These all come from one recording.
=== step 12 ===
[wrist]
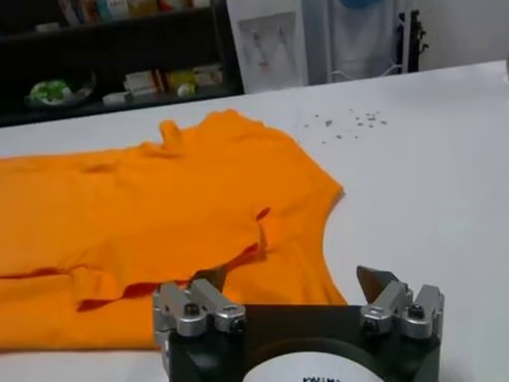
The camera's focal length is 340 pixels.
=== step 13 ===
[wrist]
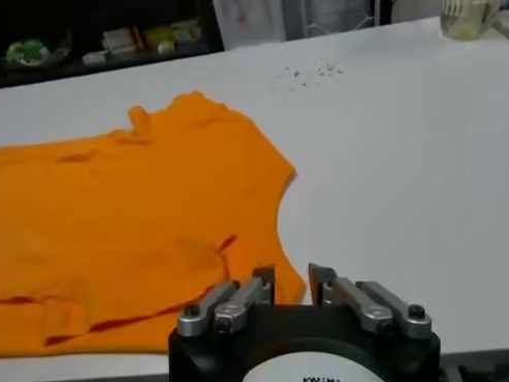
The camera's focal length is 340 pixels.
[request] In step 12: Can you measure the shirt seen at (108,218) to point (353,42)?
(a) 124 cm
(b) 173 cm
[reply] (b)
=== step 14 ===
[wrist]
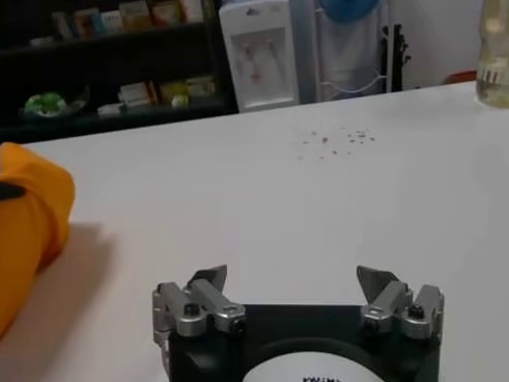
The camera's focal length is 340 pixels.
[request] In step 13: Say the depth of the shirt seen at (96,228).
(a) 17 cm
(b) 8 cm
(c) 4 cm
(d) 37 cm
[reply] (d)
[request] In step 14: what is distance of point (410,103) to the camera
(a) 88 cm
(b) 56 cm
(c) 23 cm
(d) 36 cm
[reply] (b)
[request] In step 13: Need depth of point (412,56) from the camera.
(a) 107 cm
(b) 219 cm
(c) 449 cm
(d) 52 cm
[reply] (d)
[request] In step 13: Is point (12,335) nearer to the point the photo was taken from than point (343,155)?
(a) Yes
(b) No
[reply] (a)
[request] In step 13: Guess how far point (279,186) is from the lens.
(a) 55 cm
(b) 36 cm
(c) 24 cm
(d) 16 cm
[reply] (b)
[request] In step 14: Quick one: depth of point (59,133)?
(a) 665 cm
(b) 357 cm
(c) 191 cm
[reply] (c)
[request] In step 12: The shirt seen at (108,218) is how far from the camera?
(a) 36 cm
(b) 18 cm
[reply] (a)
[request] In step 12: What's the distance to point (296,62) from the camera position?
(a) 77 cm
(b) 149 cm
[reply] (b)
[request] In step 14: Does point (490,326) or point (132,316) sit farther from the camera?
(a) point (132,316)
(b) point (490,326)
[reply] (a)
